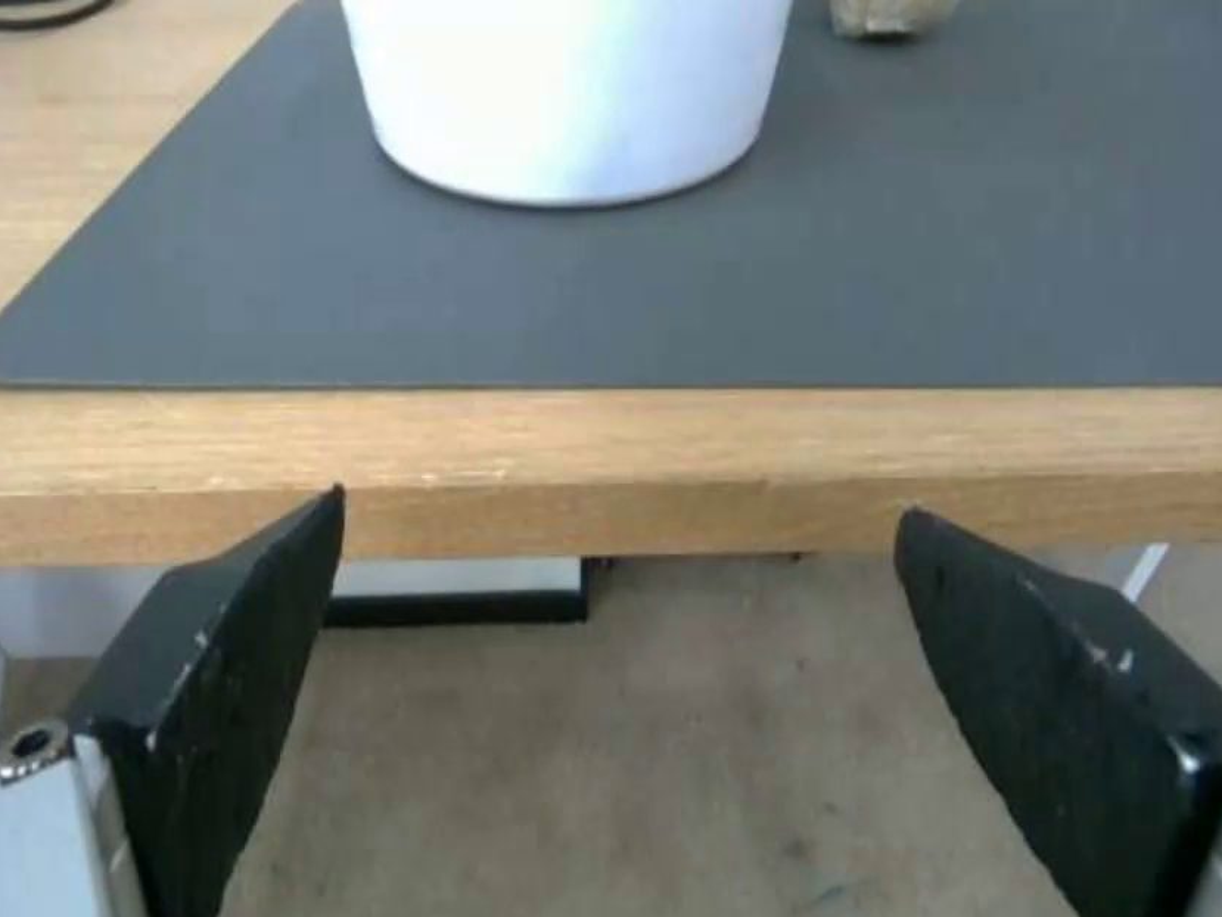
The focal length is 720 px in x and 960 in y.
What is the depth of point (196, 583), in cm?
9.6
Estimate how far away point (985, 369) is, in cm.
22.7
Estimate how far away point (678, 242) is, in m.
0.278
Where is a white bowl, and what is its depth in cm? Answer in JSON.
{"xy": [512, 100], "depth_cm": 26.3}
